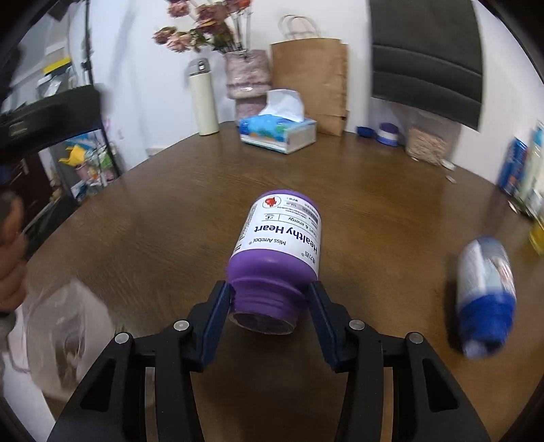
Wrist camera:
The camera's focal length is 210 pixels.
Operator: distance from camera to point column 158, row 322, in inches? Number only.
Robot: 5.9
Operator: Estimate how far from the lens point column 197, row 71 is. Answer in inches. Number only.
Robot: 16.0
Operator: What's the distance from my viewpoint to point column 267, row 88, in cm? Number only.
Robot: 48.0
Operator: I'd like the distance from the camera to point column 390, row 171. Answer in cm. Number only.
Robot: 32.2
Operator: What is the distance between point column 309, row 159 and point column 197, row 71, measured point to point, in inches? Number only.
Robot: 15.5
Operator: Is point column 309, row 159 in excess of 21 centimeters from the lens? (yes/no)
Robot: yes
